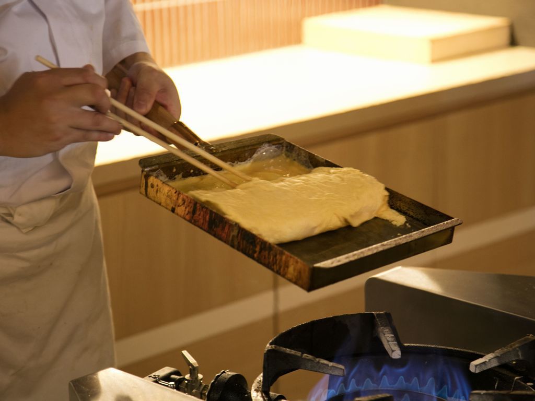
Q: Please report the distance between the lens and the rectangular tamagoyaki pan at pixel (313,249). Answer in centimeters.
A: about 110.3 centimeters
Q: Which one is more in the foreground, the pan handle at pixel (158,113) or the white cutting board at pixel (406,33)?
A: the pan handle
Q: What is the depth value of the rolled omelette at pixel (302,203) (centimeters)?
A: about 113.6 centimeters
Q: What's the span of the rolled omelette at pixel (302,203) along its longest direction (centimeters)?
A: about 18.2 centimeters
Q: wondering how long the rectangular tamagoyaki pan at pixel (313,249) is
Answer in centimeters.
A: about 28.0 centimeters
